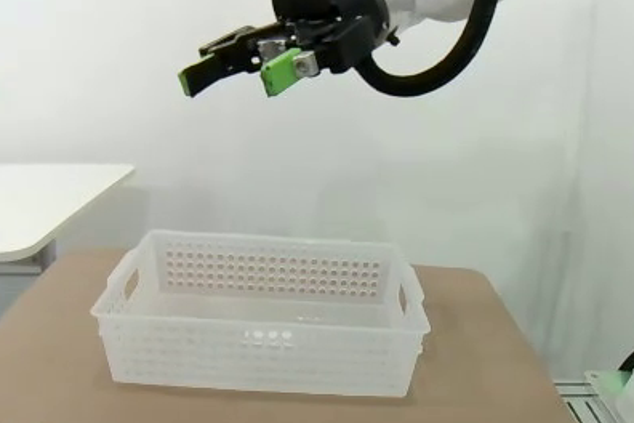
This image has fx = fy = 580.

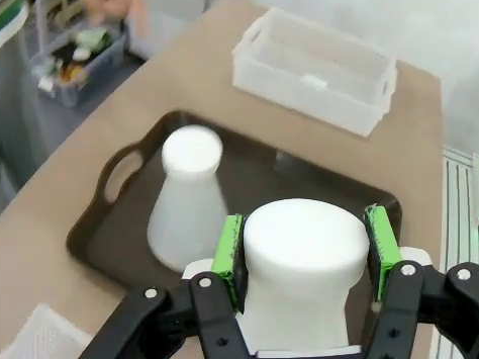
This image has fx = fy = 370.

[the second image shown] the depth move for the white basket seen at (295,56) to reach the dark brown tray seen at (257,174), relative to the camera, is closer
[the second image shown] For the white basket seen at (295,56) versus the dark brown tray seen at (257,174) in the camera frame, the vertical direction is up.
